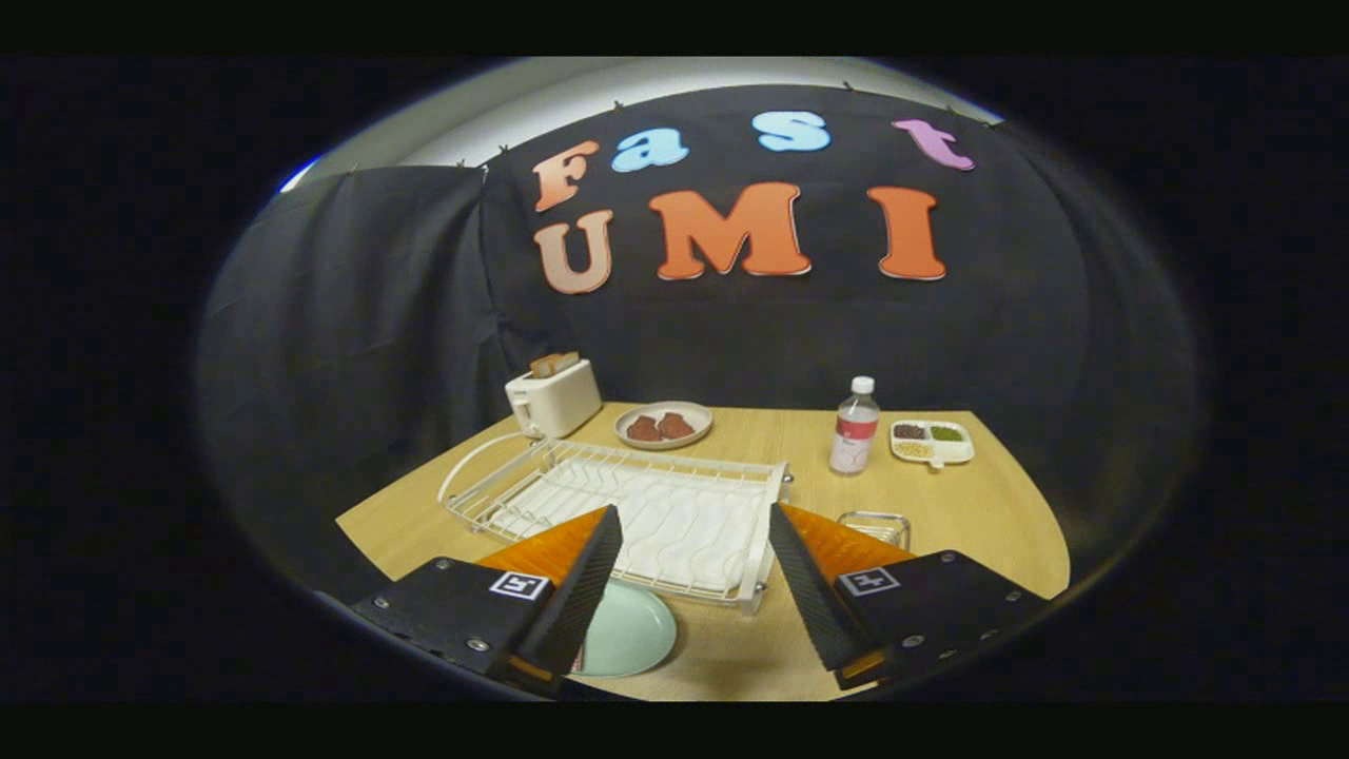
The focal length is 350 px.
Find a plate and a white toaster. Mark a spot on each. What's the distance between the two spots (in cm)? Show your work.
Plate: at (696, 412), depth: about 73.6 cm
White toaster: at (554, 402), depth: about 67.3 cm
Gap across the image: about 29.1 cm
Depth gap = 73.6 - 67.3 = 6.3 cm
Total distance = sqrt(gap across the image^2 + depth gap^2) = sqrt(29.1^2 + 6.3^2) = 29.8 cm
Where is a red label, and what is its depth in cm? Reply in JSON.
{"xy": [855, 430], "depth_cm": 43.4}
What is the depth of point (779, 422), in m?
0.686
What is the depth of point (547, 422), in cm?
67.3
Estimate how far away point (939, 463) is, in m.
0.436
